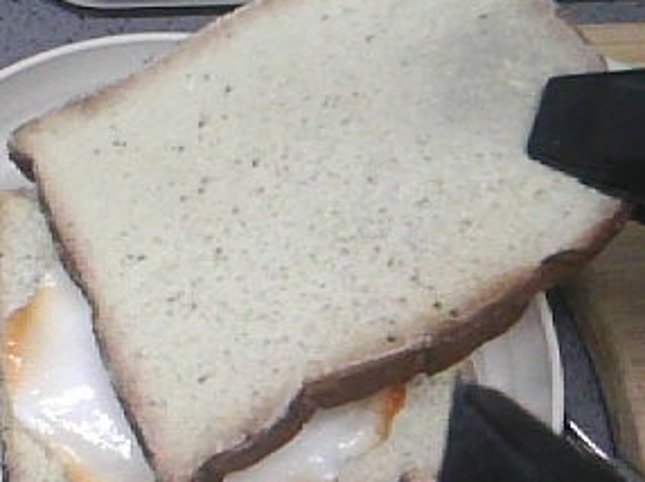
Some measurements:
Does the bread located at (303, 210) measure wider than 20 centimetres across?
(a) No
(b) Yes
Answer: (a) No
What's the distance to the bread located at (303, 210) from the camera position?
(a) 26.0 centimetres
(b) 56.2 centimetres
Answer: (a) 26.0 centimetres
